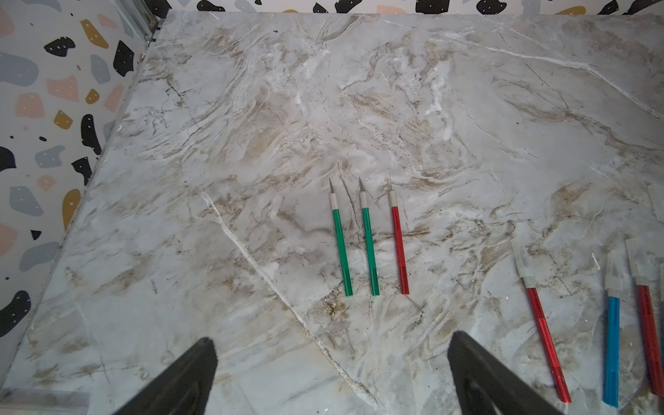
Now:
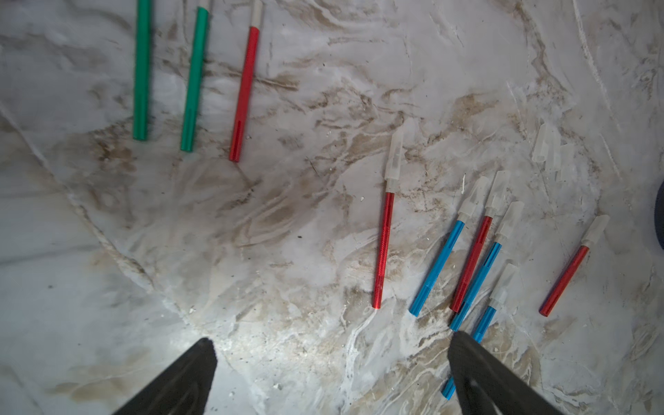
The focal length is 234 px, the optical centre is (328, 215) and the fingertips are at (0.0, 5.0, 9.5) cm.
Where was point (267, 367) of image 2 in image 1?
out of view
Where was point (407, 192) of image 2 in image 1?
[544, 282]
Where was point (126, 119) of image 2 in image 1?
[339, 284]
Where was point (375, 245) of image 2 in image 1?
[537, 337]
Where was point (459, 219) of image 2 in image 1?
[611, 295]
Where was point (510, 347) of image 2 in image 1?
out of view
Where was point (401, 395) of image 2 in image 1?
out of view
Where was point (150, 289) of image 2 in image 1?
[376, 406]
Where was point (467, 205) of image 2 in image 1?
[612, 280]
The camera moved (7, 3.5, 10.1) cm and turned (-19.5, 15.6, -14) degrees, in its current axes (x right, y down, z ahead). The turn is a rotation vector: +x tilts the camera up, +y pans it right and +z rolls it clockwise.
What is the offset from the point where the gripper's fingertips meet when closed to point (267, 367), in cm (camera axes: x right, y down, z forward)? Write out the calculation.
In image 1: out of view, so can't triangulate
Depth ≈ 18.3 cm
Right of the camera ≈ -4.8 cm
Down from the camera ≈ 11.2 cm
Offset = (right, down, depth) − fingertips = (-4.8, 11.2, 18.3) − (0.0, 5.0, 9.5) = (-4.8, 6.2, 8.8) cm
Between the fingers? no
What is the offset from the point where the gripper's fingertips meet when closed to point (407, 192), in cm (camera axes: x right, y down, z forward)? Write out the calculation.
In image 1: (544, 282)
Lens distortion: small, but non-square pixels can throw off triangulation
Depth ≈ 21.6 cm
Right of the camera = (x − centre x) × depth ÷ focal length = (407 − 328) × 21.6 ÷ 234 = 7.3 cm
Down from the camera = (y − centre y) × depth ÷ focal length = (192 − 215) × 21.6 ÷ 234 = -2.1 cm
Offset = (right, down, depth) − fingertips = (7.3, -2.1, 21.6) − (0.0, 5.0, 9.5) = (7.3, -7.1, 12.1) cm
Between the fingers? no
